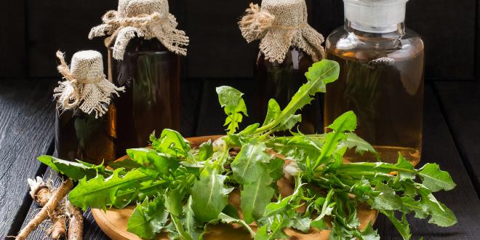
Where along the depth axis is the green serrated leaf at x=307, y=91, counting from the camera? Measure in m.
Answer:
It's about 1.103 m away.
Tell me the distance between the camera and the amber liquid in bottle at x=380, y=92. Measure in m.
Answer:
1.182 m.
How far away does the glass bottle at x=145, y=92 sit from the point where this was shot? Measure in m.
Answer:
Roughly 1.211 m from the viewpoint.
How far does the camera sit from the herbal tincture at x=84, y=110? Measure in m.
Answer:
1.150 m.
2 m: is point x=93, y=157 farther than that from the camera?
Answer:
No.
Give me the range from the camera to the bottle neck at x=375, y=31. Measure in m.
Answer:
I'd estimate 1.165 m.
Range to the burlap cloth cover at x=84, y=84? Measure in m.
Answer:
The camera is 1.149 m from the burlap cloth cover at x=84, y=84.
